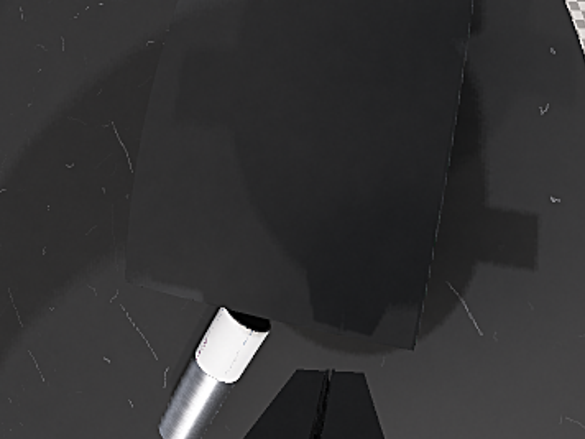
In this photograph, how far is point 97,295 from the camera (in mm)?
171

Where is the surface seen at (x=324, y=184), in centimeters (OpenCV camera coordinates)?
(0.8, -0.9, 10.0)

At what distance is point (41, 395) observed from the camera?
7.74 inches

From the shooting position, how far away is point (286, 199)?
104mm

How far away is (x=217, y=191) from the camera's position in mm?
112

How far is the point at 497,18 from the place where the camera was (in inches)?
4.40

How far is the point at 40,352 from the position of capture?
7.63 inches

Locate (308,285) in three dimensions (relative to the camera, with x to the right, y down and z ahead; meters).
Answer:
(0.004, 0.017, 0.101)

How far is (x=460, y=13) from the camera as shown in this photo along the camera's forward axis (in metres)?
0.089

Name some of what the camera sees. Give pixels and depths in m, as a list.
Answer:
- battery [211, 375]: 0.126 m

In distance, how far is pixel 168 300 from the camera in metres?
0.155
